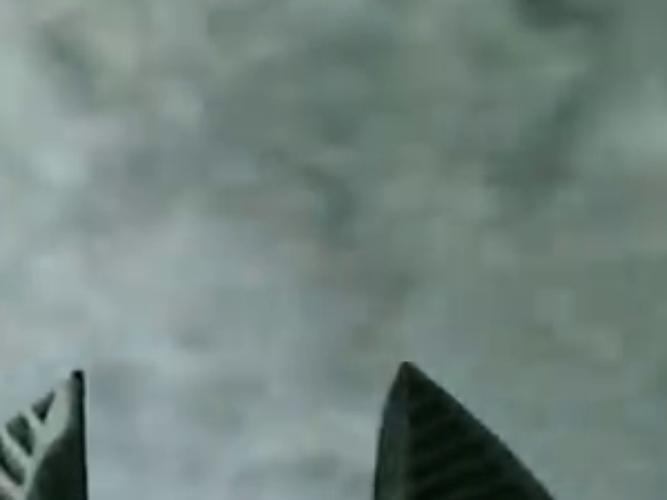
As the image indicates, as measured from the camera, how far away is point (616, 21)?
15.1cm

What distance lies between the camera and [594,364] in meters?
0.16

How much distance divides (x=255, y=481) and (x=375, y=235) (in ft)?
0.14

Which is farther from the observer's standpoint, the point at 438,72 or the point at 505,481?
the point at 438,72

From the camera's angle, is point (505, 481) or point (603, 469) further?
point (603, 469)

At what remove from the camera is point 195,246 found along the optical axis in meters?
0.15

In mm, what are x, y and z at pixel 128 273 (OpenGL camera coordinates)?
(-31, -3, -150)

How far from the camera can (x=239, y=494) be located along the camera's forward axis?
0.16 meters

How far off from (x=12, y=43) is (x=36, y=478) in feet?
0.22

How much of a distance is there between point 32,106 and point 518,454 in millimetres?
91

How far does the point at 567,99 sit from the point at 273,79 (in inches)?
1.66

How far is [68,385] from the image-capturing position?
0.12m

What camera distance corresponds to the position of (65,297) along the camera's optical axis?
150 millimetres

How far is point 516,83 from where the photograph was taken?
0.494 feet

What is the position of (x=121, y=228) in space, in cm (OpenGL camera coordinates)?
(-3.2, 0.3, -14.9)

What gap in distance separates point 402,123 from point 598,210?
0.03 m

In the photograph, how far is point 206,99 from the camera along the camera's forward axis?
0.15m

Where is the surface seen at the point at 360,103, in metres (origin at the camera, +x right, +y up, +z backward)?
(0.004, 0.021, -0.149)

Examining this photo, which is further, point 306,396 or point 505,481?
point 306,396

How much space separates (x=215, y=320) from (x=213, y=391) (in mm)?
12

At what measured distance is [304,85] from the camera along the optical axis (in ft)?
0.48
